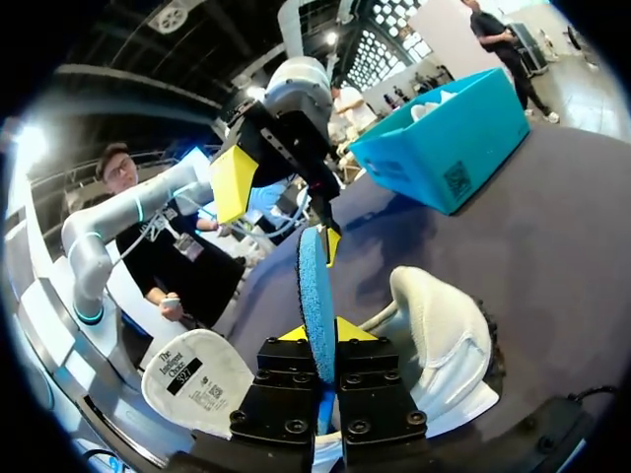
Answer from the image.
The shoe seen at (439, 336) lies at roughly 0.07 meters from the camera.
Seen from the camera, the point at (456, 105) lies at a depth of 0.20 meters.
The depth of the point at (417, 147) is 0.22 meters.
The offset in depth of the point at (272, 227) relative to the point at (384, 296) is 3.28 meters.
The range from the camera to the point at (343, 274) is 0.36 meters.
From where the picture was taken, the point at (231, 312) is about 0.73 meters away.
The range from the camera to the point at (251, 324) is 0.47 meters.
